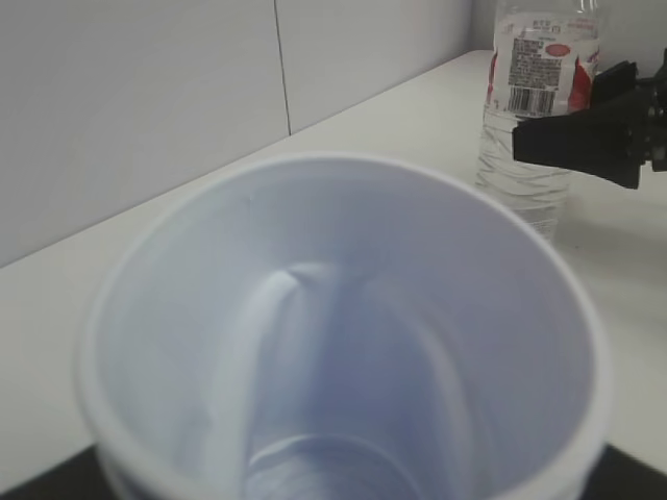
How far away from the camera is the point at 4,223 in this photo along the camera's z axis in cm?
38.7

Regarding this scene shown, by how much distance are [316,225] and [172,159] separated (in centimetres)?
38.4

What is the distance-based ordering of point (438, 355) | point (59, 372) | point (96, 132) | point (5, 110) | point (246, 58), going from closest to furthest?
point (438, 355) < point (59, 372) < point (5, 110) < point (96, 132) < point (246, 58)

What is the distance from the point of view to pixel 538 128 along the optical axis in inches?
12.52

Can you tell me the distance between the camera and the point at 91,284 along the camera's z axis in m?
0.376

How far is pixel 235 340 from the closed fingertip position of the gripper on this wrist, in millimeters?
28

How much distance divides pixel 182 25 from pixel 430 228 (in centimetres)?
38.1

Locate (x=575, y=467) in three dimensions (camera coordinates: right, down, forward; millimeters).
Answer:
(31, 30, 67)

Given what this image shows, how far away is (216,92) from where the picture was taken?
0.469 m

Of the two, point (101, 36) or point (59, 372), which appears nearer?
point (59, 372)

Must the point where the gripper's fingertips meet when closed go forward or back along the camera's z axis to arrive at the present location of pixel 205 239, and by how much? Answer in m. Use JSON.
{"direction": "back", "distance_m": 0.019}

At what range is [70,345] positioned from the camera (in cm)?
33.0

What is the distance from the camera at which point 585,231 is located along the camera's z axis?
0.406 m

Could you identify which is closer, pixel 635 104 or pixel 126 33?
pixel 635 104

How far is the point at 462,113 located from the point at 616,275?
0.297 meters

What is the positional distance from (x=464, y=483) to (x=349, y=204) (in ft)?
0.195

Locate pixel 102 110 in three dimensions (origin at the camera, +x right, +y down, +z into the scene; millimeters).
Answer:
(-180, -95, 402)

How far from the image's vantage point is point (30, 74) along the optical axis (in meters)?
0.357

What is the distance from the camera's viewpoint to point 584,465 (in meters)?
0.068

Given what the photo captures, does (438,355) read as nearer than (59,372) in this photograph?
Yes

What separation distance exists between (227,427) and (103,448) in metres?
0.028

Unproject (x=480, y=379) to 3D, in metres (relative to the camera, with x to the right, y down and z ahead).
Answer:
(0.027, 0.027, 0.094)

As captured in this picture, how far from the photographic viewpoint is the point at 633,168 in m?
0.301

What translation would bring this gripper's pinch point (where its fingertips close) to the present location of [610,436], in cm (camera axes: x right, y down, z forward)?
(13.9, 7.2, 14.5)

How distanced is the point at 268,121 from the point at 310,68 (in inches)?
2.86

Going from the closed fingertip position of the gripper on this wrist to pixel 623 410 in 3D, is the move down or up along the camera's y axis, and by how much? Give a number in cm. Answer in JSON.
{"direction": "down", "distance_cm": 6.3}

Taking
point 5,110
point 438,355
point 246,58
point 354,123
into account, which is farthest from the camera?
point 354,123
